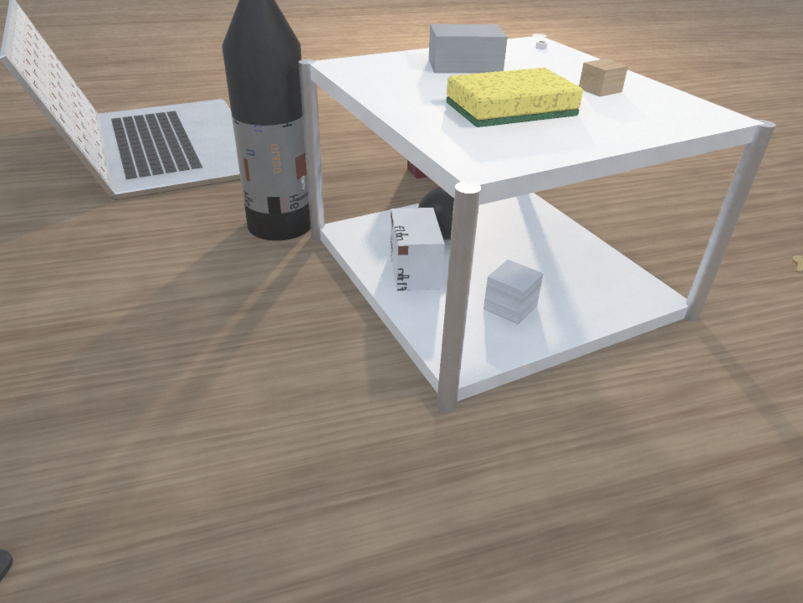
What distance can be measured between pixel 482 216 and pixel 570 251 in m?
0.133

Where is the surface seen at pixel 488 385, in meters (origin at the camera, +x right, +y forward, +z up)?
(0.083, 0.592, -0.081)

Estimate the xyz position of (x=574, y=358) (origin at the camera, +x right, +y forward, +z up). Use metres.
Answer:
(0.178, 0.636, -0.058)

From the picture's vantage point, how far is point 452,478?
20.18 inches

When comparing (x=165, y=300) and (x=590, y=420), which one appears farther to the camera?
(x=165, y=300)

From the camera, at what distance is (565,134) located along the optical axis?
531 millimetres

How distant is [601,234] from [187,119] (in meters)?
0.748

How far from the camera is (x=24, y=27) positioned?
92.9cm

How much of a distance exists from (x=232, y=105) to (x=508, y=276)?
1.240 ft

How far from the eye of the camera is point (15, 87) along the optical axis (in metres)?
1.257

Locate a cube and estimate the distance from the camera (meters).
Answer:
[513, 291], 0.635 meters

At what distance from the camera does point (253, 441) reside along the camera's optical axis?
538mm

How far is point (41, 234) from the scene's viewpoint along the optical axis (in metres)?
0.805

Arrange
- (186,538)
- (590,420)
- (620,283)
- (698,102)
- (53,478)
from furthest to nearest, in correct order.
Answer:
(620,283)
(698,102)
(590,420)
(53,478)
(186,538)

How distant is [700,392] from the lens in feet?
1.973

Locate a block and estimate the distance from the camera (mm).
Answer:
(603,77), 602 mm

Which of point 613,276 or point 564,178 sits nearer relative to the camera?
point 564,178

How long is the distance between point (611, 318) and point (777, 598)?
11.80 inches

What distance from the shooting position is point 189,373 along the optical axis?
605mm
